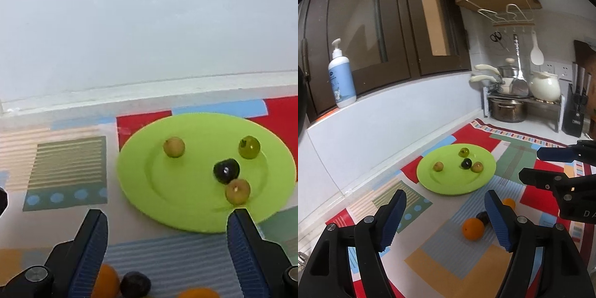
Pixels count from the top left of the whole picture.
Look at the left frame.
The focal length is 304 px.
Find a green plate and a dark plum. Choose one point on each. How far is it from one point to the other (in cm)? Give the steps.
Green plate: at (163, 190), depth: about 34.5 cm
Dark plum: at (226, 170), depth: about 33.8 cm
Gap across the image: about 7.5 cm
Depth gap = 34.5 - 33.8 = 0.7 cm
Straight-line distance = sqrt(gap across the image^2 + depth gap^2) = sqrt(7.5^2 + 0.7^2) = 7.5 cm
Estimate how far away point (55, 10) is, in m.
0.37
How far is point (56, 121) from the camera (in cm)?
45.0
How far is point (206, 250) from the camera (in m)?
0.28
